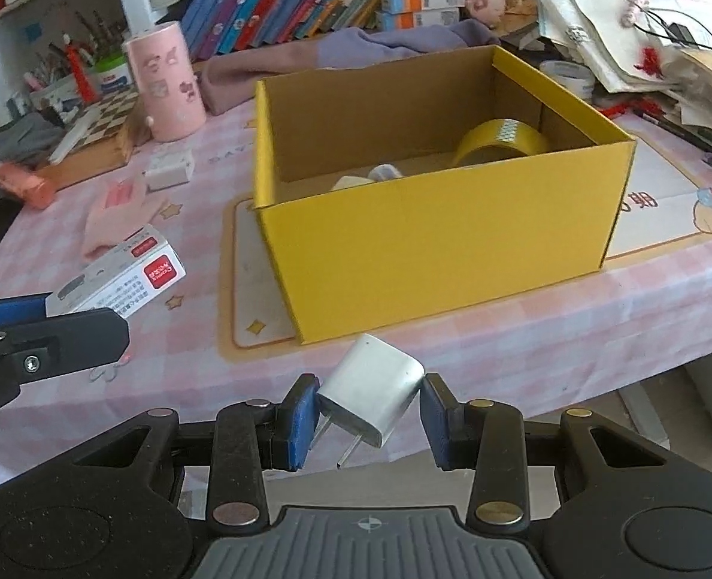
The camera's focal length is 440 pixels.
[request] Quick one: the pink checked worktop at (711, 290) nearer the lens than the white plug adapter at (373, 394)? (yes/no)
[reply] No
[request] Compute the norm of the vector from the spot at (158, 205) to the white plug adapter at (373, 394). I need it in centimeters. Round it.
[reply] 42 cm
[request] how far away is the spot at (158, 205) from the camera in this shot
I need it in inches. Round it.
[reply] 18 in
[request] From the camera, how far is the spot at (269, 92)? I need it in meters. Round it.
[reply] 0.38 m
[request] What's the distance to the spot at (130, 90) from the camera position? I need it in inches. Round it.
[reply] 27 in
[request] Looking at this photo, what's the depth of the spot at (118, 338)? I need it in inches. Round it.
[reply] 5 in
